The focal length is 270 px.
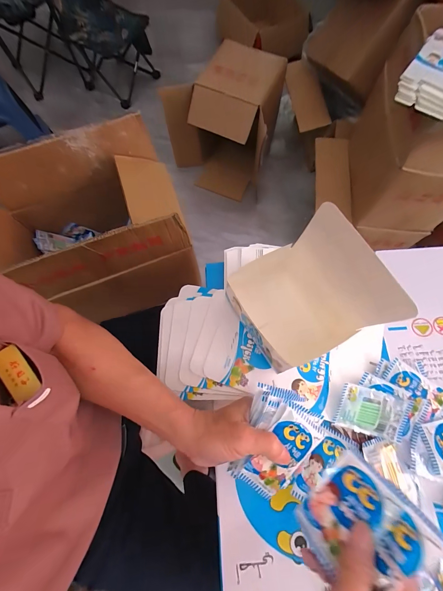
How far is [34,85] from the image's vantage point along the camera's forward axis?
1389 mm

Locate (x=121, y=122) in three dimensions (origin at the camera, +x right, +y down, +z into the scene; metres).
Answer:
(-0.213, -0.367, 0.569)

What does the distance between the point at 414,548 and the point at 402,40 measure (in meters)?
1.022

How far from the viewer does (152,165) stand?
0.654 meters

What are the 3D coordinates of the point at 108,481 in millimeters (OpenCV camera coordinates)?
(-138, 227, 328)

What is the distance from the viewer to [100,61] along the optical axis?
120.1cm

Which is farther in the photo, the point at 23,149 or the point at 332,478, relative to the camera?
the point at 23,149

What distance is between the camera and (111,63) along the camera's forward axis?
1.197 m

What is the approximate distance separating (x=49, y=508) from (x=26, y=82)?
72.91 inches

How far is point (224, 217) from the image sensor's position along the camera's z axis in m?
1.234

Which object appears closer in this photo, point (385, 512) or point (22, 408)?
point (22, 408)

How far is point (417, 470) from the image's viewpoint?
1.212ft

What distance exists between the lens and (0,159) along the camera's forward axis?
0.548 metres

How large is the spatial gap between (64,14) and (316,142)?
3.927 feet

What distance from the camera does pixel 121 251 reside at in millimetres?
529

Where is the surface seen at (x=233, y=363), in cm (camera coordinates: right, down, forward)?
(1.8, 10.2, 40.1)

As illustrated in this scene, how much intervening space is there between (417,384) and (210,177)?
1204 mm

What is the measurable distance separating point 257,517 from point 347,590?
0.566ft

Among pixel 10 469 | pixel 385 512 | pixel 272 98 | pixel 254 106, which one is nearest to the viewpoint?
pixel 10 469

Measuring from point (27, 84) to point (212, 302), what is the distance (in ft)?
5.585

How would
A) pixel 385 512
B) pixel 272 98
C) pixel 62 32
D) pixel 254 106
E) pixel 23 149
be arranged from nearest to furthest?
pixel 385 512
pixel 23 149
pixel 272 98
pixel 254 106
pixel 62 32

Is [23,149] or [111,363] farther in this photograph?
[23,149]

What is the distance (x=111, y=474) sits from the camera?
33.4 centimetres
